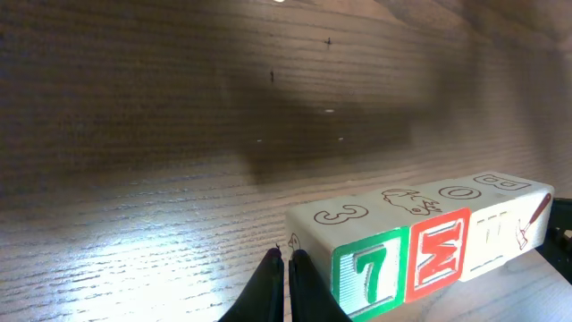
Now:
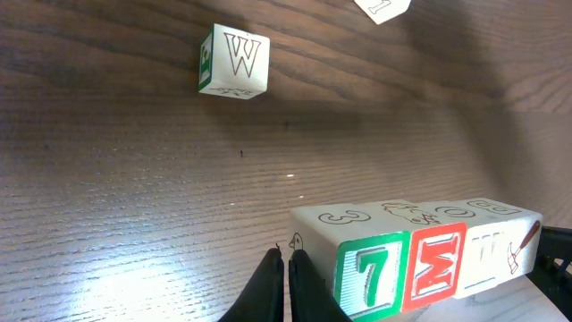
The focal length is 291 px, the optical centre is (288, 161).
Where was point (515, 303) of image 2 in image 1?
[543, 273]
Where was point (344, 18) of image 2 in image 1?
out of view
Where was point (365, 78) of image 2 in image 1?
out of view
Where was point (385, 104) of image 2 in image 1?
[442, 32]
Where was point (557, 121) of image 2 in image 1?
out of view
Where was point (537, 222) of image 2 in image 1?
moved
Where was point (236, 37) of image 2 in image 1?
out of view
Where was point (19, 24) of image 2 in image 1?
out of view
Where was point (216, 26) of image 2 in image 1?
out of view
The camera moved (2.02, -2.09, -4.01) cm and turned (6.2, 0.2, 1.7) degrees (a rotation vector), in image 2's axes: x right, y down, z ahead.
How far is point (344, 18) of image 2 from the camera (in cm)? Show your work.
Same point in image 1: out of view, so can't triangulate
Estimated depth: about 22.2 cm
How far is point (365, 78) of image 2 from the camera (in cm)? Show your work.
Same point in image 1: out of view, so can't triangulate
Estimated depth: about 23.5 cm
